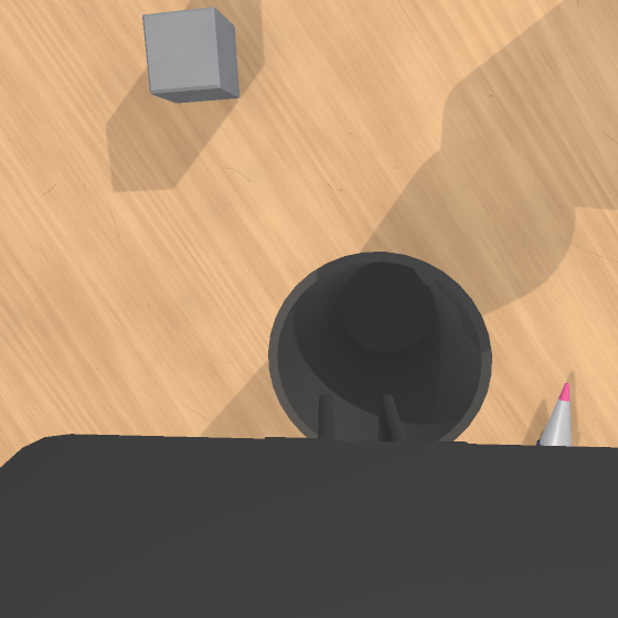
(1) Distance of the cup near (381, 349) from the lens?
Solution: Approx. 262 millimeters.
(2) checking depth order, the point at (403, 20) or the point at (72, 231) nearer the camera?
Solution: The point at (403, 20).
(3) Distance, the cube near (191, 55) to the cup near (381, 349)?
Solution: Approx. 146 millimeters.
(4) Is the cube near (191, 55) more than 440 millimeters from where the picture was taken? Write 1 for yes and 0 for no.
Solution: 0
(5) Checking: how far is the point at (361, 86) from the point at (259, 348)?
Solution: Approx. 126 millimeters.
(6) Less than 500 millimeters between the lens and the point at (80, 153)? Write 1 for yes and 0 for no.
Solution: 1
